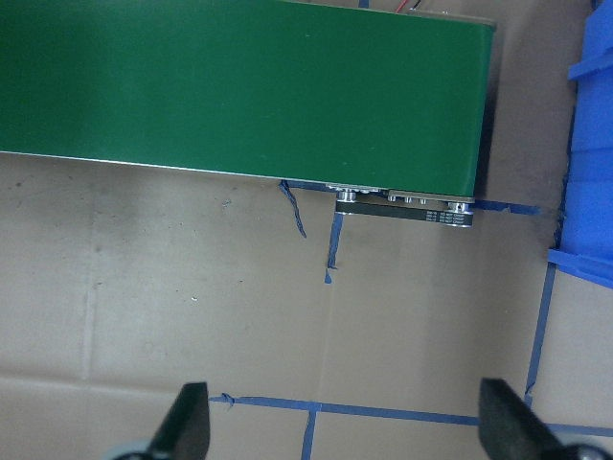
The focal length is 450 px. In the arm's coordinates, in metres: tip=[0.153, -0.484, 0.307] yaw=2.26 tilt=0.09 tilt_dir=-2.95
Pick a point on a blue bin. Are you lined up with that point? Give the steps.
Blue bin: at (584, 256)
Going straight down, the gripper lands at: (308, 274)
Gap right in the image ≈ 0.260 m
Gap up in the image ≈ 0.018 m
Image right, in the arm's axes = (cos(yaw), sin(yaw)) = (cos(2.26), sin(2.26)) = (-0.636, 0.772)
Image up, in the arm's axes = (-sin(yaw), cos(yaw)) = (-0.772, -0.636)
Move = gap right × image right + gap up × image up = 0.260 × (-0.636, 0.772) + 0.018 × (-0.772, -0.636) = (-0.179, 0.189) m
Target = tip + move = (0.153, -0.484) + (-0.179, 0.189) = (-0.026, -0.295) m
Distance to move = √((-0.179)² + 0.189²) = 0.260 m
Lined up (within 0.02 m)? 0.260 ≥ 0.02, so no
